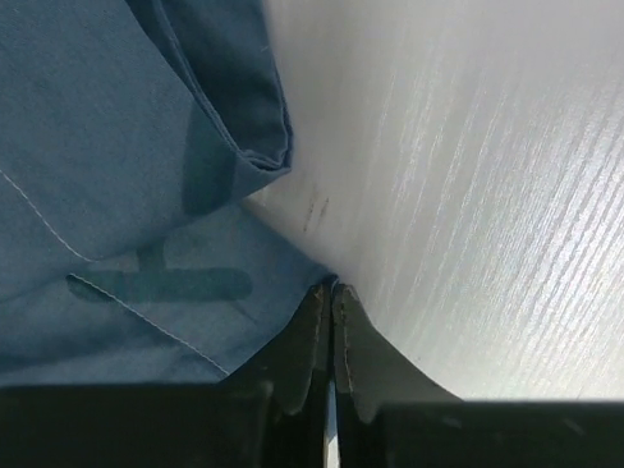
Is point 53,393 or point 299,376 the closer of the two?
point 53,393

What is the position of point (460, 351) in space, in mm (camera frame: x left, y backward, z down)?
(-45, -149, 35)

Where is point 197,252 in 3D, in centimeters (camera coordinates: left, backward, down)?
(3.3, -14.4, 0.5)

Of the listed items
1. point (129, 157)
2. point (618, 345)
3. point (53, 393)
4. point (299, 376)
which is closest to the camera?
point (53, 393)

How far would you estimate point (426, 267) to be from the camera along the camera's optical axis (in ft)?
0.460

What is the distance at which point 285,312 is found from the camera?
14.9 centimetres

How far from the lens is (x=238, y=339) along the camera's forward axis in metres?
0.152

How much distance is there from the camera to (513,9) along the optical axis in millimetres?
111

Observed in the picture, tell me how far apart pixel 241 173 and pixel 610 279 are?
0.332ft

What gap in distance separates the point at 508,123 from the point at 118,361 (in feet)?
0.427

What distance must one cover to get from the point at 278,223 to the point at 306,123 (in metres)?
0.030

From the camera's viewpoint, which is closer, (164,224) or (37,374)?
(164,224)

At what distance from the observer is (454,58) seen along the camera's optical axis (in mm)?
117

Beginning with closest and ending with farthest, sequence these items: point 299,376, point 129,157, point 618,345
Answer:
point 299,376, point 129,157, point 618,345

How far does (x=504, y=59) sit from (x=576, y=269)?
0.059 meters

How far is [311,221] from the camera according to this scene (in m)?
0.142

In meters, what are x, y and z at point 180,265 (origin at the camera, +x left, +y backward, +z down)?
(0.038, -0.145, 0.009)

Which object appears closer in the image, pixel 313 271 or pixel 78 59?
pixel 78 59

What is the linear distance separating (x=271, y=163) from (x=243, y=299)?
0.047 meters

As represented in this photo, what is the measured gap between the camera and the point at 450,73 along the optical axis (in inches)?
4.67

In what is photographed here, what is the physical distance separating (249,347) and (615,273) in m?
0.105

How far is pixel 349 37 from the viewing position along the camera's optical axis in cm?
12.0

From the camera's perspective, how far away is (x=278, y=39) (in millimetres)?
124
